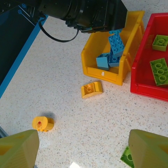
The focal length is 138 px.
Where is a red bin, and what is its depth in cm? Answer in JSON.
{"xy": [165, 95], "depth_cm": 27.1}
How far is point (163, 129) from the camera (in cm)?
28.4
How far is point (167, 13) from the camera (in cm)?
29.0
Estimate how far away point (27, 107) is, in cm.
50.5
